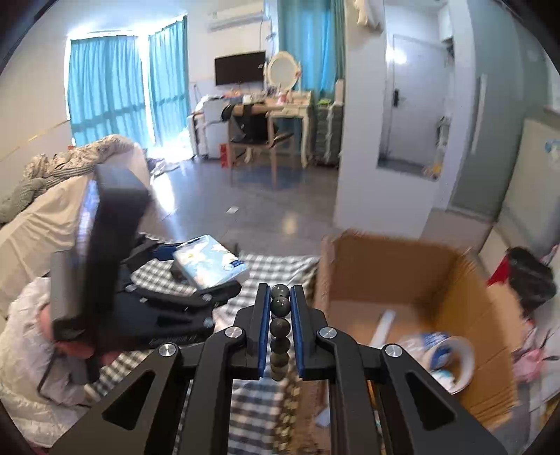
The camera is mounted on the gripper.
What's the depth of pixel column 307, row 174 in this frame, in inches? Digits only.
84.8

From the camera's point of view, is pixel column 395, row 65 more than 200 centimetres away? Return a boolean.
False

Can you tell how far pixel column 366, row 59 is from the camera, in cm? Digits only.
74.1

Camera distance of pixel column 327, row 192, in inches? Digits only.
72.1

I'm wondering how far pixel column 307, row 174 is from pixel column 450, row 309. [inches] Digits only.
79.9

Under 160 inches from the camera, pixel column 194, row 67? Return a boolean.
True

